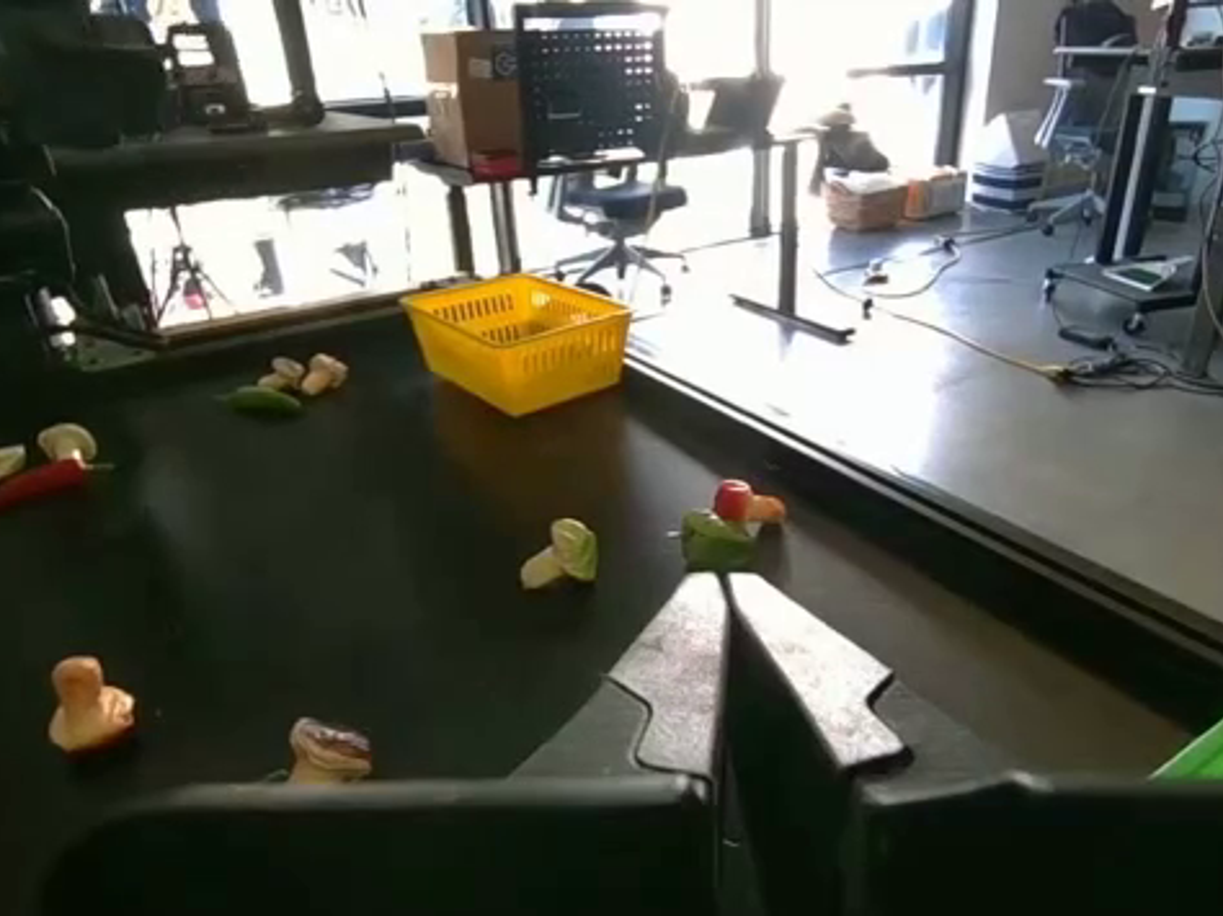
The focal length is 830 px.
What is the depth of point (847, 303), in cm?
371.4
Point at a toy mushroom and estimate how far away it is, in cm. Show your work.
Position in the image: (334, 749)
Endpoints: (292, 750), (370, 750)
Span in the image = 370 - 292 = 78 px
Actual span ≈ 2.5 cm
Depth = focal length * actual span / span in the image = 830 * 2.5 / 78 = 26.6 cm
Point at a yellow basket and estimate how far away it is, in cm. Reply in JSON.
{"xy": [527, 365], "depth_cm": 54.4}
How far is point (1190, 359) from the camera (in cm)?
290.0
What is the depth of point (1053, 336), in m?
3.25
